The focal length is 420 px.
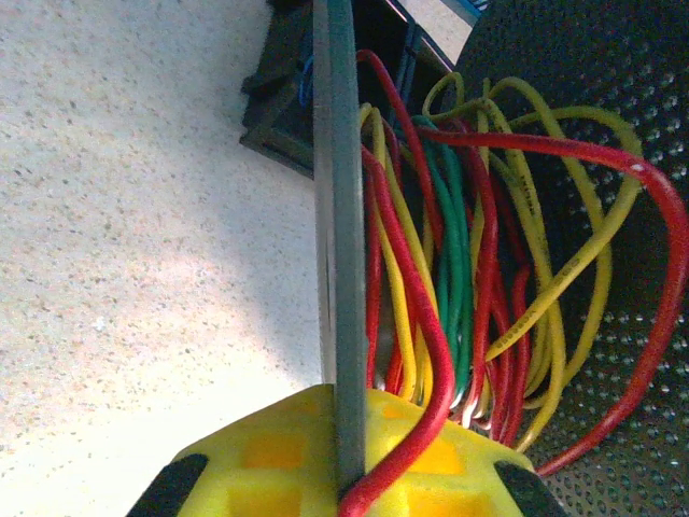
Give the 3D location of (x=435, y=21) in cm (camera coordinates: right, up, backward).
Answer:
(12.4, 32.3, -56.8)

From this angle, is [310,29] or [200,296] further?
[200,296]

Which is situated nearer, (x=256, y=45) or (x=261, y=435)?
(x=261, y=435)

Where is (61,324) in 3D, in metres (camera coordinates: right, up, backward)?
(-0.193, -0.046, -0.283)

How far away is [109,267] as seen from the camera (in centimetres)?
30.2

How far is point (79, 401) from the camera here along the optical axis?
11.56 inches

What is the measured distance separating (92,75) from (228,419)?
0.30 meters

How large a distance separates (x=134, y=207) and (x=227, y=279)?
99 mm

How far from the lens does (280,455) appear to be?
0.07m

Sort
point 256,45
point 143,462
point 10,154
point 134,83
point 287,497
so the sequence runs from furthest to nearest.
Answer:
point 256,45 > point 143,462 > point 134,83 > point 10,154 > point 287,497

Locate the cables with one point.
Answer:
[463,269]

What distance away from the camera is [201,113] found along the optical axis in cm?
34.4

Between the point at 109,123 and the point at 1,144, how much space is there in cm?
6.5

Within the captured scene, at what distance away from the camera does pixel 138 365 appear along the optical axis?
12.65 inches

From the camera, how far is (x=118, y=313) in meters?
0.31

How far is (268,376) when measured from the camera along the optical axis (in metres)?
0.41

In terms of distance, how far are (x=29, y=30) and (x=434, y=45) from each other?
35.0 cm

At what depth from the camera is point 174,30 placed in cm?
32.4
